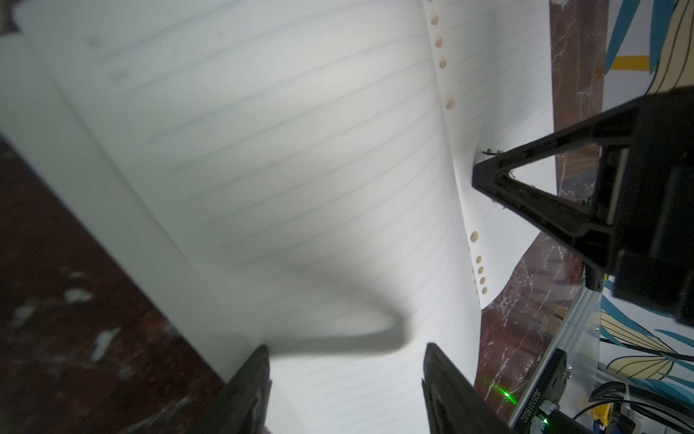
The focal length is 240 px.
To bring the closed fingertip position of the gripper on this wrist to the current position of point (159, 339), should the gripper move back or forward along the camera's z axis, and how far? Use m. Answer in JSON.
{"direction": "back", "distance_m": 0.018}

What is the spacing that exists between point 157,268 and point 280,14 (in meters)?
0.077

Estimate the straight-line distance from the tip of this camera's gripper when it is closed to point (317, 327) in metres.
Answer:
0.015

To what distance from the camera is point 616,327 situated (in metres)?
0.478

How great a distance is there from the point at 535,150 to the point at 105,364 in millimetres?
187

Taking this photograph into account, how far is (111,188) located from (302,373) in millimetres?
91

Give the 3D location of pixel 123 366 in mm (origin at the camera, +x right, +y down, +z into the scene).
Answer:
(-67, 42, 73)

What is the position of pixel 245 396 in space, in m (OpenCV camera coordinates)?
(-0.030, 0.050, 0.072)

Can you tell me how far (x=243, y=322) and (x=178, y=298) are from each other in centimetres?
2.2

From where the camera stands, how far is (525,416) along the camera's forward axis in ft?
0.935

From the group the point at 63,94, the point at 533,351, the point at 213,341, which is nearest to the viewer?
the point at 63,94

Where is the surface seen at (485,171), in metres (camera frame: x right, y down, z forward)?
(0.084, -0.025, 0.146)

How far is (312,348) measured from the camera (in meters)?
0.102

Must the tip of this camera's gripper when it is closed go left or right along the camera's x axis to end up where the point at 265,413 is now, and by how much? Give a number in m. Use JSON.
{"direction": "left", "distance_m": 0.030}

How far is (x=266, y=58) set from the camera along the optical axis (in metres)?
0.066

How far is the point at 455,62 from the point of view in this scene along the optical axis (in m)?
0.128

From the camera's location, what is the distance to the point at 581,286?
376mm

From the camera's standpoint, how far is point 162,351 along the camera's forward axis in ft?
0.256

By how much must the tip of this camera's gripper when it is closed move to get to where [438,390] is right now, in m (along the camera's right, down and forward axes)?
(0.030, 0.003, -0.016)

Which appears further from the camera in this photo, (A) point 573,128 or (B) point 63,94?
(A) point 573,128

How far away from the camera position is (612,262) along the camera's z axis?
0.322ft

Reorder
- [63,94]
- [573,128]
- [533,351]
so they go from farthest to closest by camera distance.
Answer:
1. [533,351]
2. [573,128]
3. [63,94]

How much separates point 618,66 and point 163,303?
1.804ft

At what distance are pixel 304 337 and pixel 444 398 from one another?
53 millimetres

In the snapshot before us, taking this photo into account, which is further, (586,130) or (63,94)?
(586,130)

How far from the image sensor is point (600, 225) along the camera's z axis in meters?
0.102
